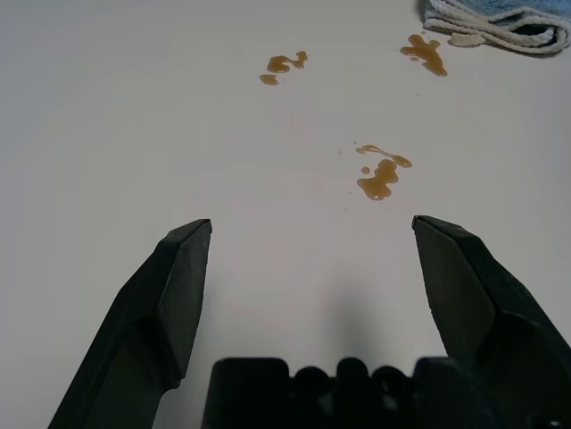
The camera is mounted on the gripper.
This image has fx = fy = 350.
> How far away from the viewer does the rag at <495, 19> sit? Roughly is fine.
Roughly 36 centimeters from the viewpoint.
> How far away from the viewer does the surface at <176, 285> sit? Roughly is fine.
The depth is 9 centimeters.
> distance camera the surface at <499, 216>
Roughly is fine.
21 centimeters.
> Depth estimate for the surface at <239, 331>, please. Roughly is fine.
Roughly 16 centimeters.
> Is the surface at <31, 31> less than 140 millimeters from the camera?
No.
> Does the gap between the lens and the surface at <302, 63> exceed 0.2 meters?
Yes.
